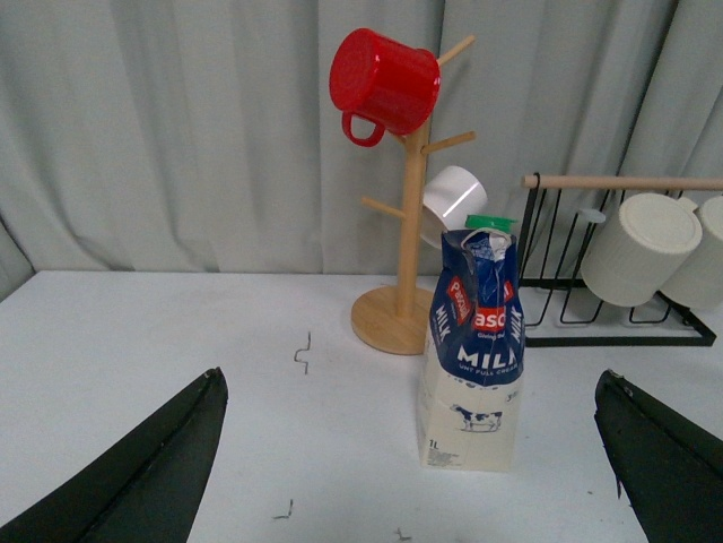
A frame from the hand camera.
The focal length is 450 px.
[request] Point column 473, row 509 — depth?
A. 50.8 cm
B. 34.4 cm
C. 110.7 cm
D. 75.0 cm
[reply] B
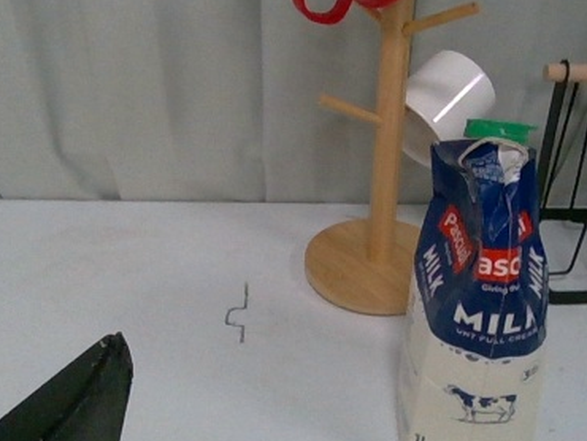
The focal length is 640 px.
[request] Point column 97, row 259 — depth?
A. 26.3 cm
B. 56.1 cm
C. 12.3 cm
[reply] B
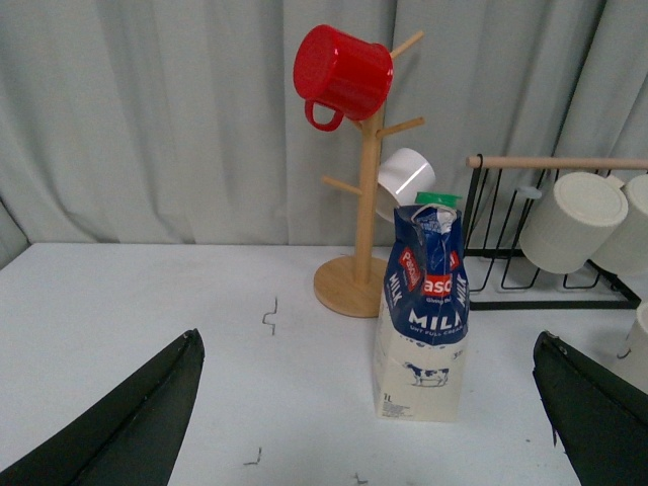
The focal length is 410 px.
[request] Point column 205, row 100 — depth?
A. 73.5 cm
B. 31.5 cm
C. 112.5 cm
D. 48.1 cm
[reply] D
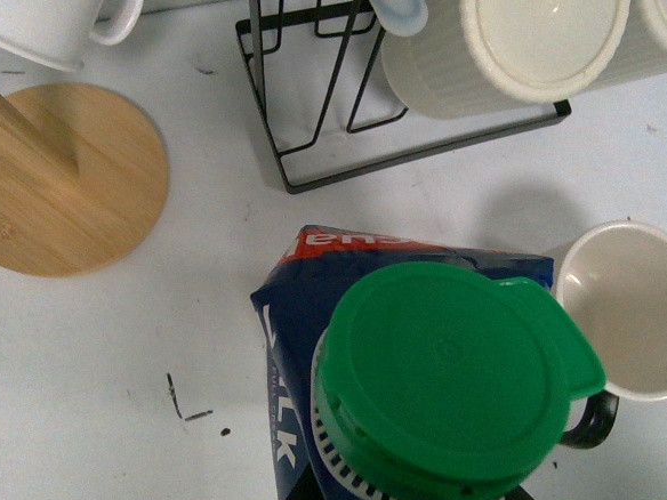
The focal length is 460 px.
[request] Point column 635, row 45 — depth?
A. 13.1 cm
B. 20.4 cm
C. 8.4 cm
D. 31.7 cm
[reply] B
